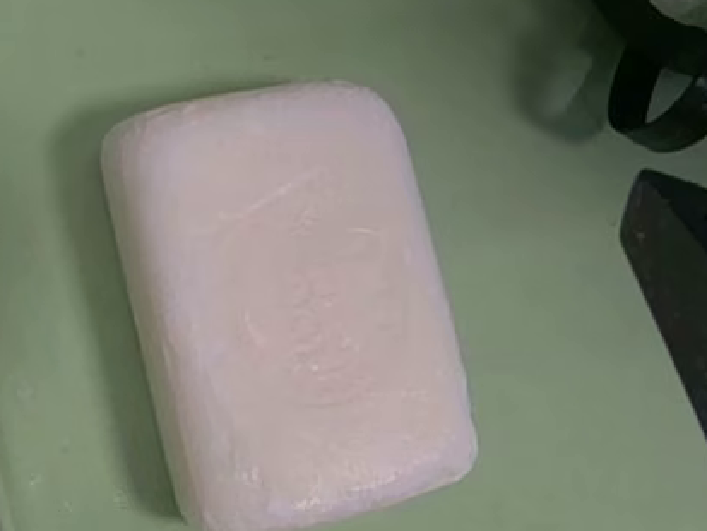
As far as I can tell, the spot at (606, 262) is 10.9 inches from the camera.
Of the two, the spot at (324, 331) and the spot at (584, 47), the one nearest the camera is the spot at (324, 331).
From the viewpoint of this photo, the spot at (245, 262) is 8.4 inches away.
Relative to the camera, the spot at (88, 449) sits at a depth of 8.8 inches.
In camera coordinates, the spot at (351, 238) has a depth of 8.8 inches.
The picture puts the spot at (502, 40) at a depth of 10.8 inches.
